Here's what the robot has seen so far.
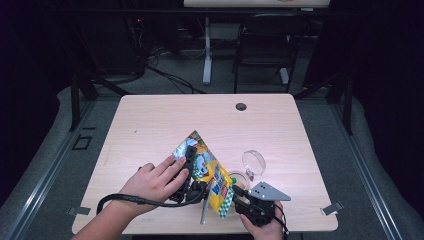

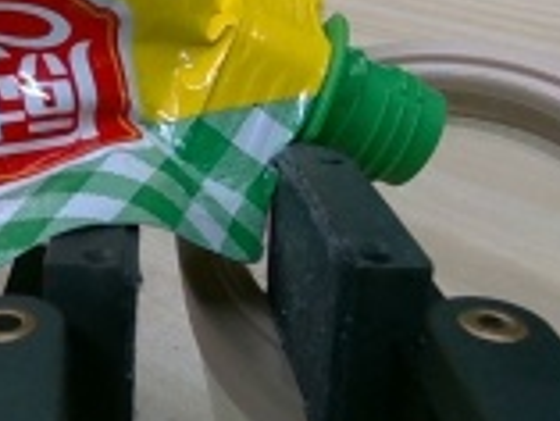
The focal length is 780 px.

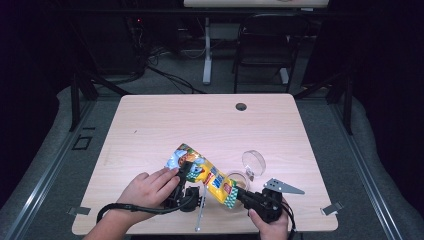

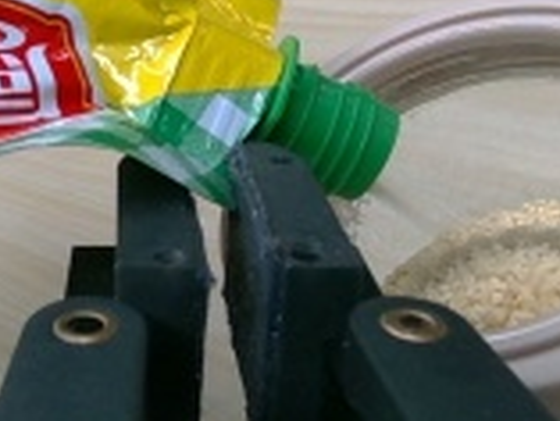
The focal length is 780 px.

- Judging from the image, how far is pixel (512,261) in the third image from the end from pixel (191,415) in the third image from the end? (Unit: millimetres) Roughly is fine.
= 100
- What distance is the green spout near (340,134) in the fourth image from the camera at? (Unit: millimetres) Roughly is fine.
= 110
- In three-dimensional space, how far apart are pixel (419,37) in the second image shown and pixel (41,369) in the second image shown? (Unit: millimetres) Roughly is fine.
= 266
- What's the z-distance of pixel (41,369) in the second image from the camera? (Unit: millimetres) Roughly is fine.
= 63
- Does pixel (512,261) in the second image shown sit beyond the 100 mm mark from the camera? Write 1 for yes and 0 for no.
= 1
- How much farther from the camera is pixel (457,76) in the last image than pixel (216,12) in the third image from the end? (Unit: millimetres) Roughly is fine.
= 40
